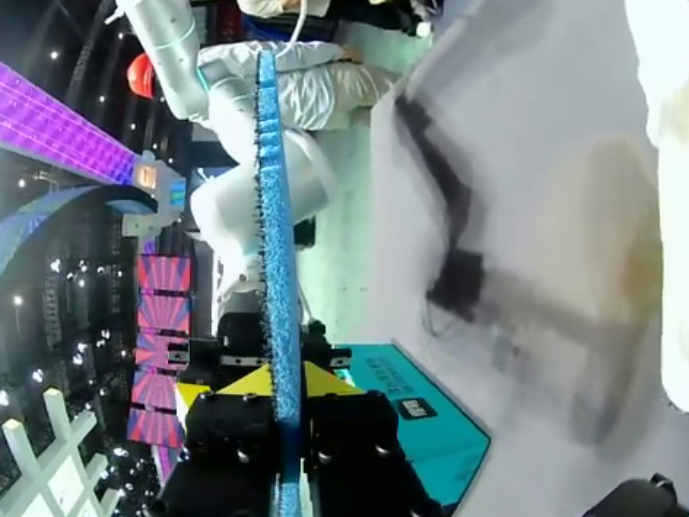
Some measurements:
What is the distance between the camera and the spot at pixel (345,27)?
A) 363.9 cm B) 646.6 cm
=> A) 363.9 cm
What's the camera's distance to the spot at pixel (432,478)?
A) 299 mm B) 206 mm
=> A) 299 mm
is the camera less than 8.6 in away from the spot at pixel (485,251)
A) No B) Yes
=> A) No
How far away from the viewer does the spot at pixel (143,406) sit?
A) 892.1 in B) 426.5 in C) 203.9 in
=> C) 203.9 in
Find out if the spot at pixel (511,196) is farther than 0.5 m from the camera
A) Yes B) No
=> B) No
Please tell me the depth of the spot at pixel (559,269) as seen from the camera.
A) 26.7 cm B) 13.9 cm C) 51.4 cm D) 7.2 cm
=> A) 26.7 cm
